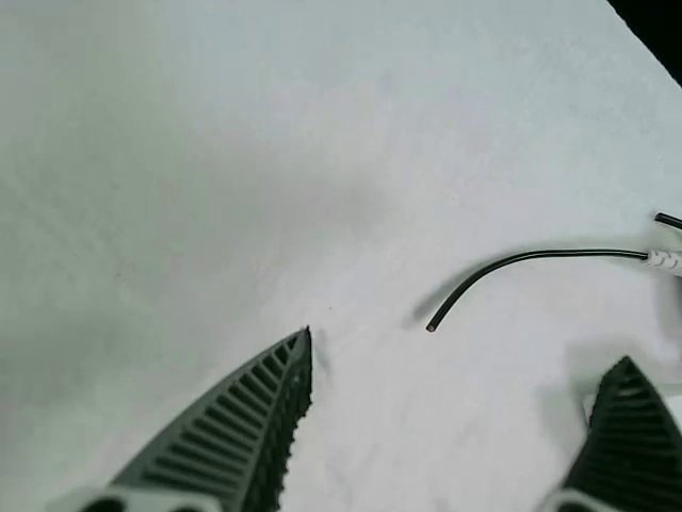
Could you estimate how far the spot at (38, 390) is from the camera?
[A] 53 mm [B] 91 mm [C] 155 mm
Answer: C
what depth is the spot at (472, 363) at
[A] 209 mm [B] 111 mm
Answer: A
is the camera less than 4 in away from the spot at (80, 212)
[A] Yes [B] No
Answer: B
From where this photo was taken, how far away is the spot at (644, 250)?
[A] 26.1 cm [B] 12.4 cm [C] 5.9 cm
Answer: A
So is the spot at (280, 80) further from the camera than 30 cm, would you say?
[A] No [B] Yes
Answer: A
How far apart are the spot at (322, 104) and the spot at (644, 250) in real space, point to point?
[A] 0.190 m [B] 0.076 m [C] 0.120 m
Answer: A
